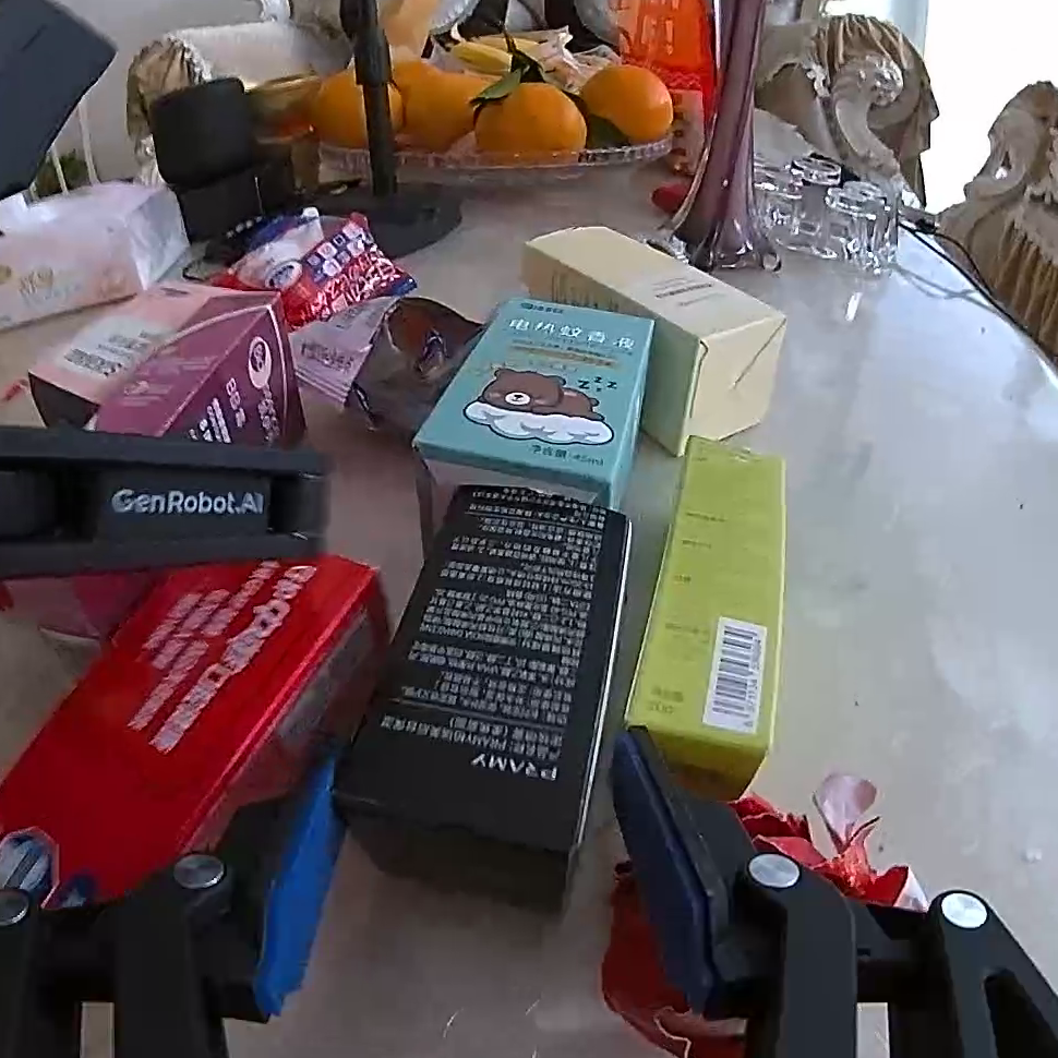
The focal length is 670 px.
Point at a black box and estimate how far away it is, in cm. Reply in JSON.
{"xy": [464, 782], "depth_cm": 10.1}
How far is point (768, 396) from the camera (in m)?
0.220
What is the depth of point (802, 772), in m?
0.137
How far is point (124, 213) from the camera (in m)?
0.328
